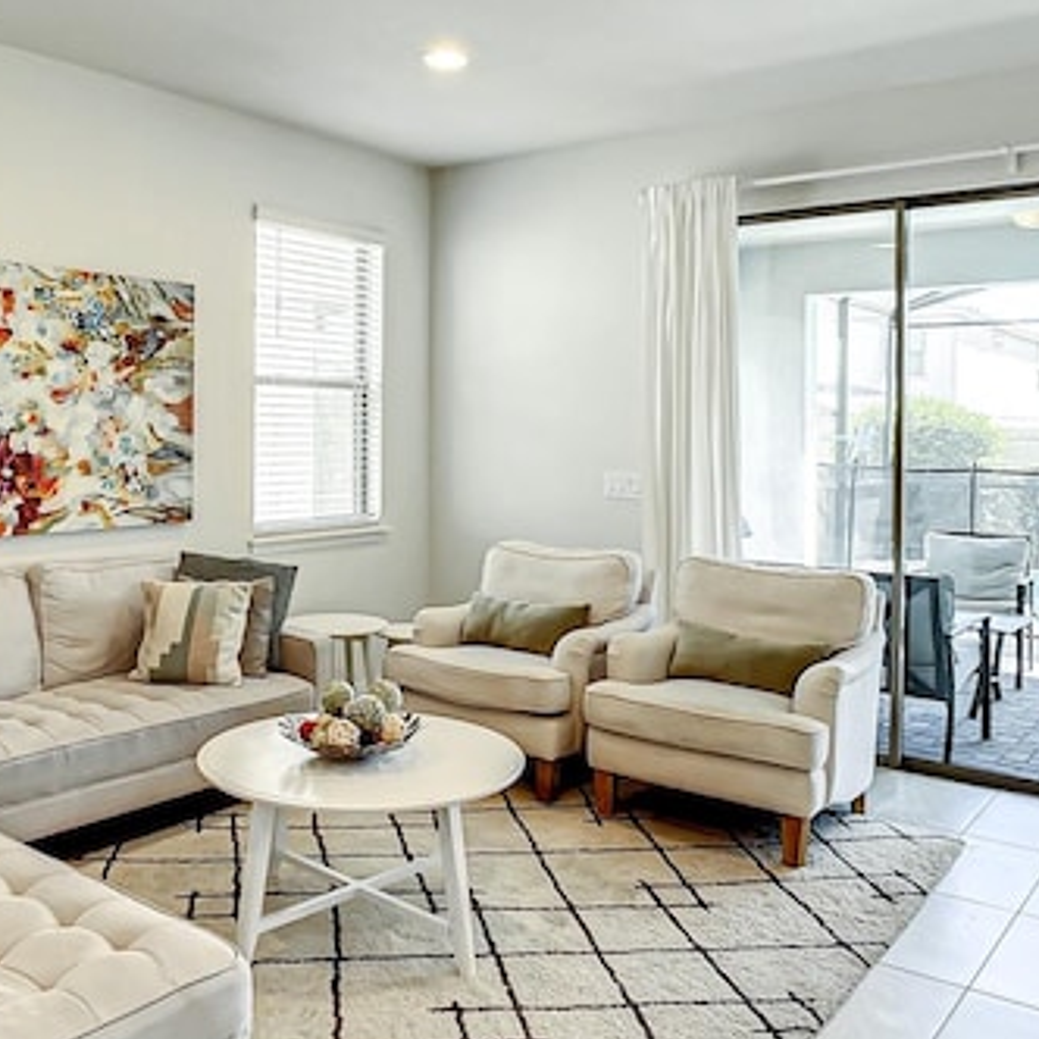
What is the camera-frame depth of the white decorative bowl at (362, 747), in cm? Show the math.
Edge pixels: (281, 730), (420, 727)
Real size parallel to the image plane: about 36.6 cm
Size in pixels = sqrt((420 - 281)^2 + (730 - 727)^2) = 139 px
Focal length: about 1110 px
Distance from the camera = focal length * real size / size in pixels = 1110 * 36.6 / 139 = 292.3 cm
